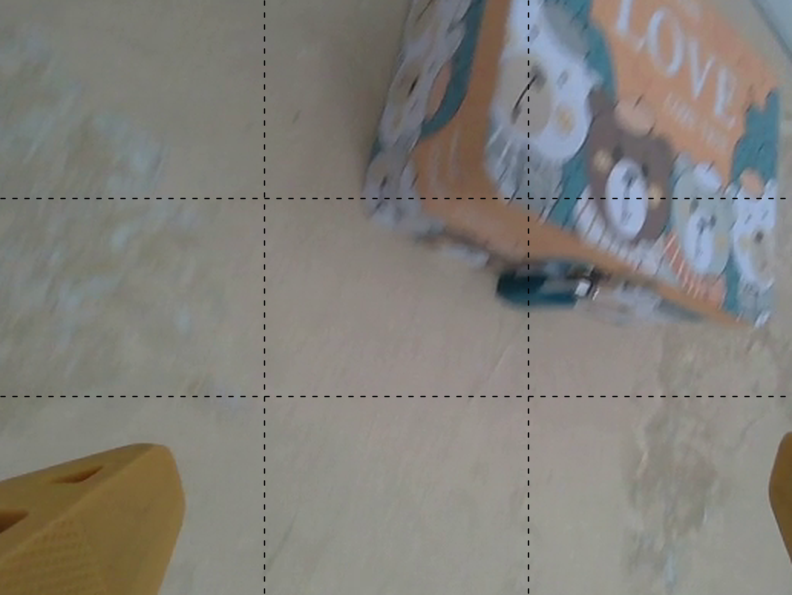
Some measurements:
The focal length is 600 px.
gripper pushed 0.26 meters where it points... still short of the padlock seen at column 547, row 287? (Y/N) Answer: N
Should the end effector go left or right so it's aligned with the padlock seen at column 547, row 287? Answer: right
